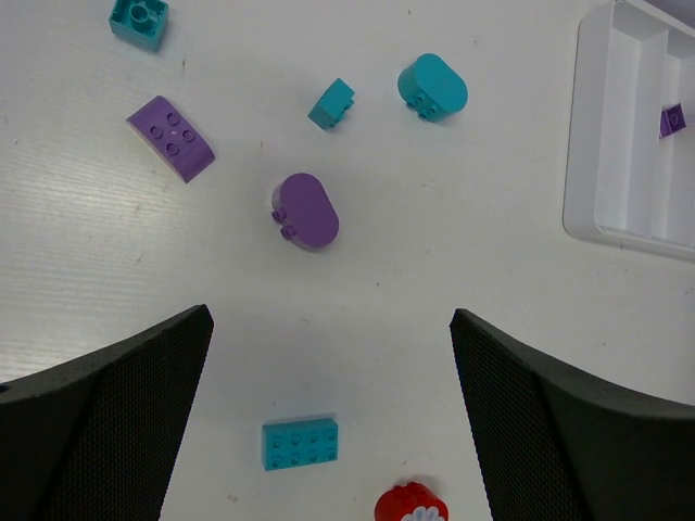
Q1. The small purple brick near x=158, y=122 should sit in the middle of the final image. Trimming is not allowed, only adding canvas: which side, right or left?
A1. left

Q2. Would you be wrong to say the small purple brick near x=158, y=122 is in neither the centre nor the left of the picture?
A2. yes

